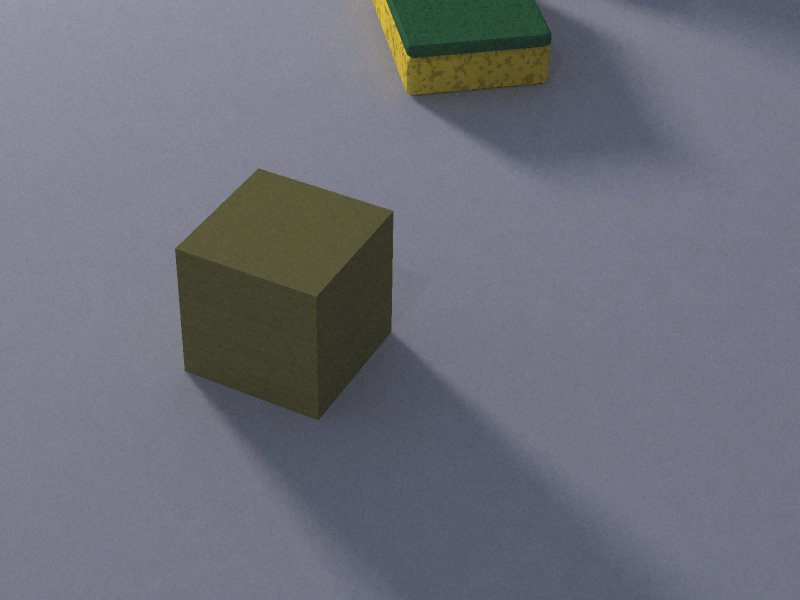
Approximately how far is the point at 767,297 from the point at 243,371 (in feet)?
0.658

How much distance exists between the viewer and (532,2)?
2.559ft

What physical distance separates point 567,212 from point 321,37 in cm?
16.9

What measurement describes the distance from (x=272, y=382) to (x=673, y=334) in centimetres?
14.9

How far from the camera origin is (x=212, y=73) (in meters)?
0.778

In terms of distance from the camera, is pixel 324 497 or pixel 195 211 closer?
pixel 324 497

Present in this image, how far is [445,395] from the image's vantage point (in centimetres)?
61.3

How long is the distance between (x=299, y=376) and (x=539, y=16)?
250mm

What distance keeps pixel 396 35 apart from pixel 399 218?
115mm

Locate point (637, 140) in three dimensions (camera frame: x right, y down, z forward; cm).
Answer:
(10.0, -6.7, 74.1)

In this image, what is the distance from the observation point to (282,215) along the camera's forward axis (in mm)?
603

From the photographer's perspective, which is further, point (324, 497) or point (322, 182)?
point (322, 182)

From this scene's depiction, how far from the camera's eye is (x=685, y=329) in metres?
0.644

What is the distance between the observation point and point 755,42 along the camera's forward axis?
0.806 meters

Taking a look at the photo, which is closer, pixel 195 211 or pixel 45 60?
pixel 195 211

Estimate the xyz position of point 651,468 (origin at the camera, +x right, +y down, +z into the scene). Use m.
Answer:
(0.084, 0.056, 0.586)

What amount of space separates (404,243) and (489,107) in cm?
10.5

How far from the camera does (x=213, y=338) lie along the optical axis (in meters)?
0.604

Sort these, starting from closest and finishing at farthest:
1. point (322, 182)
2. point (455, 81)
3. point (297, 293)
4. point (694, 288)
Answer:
point (297, 293)
point (694, 288)
point (322, 182)
point (455, 81)

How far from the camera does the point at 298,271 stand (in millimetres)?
579

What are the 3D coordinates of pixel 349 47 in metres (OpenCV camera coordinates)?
(-0.023, -0.114, 0.797)

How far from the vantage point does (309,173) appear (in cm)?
71.8

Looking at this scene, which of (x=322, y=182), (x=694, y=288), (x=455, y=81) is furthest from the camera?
(x=455, y=81)
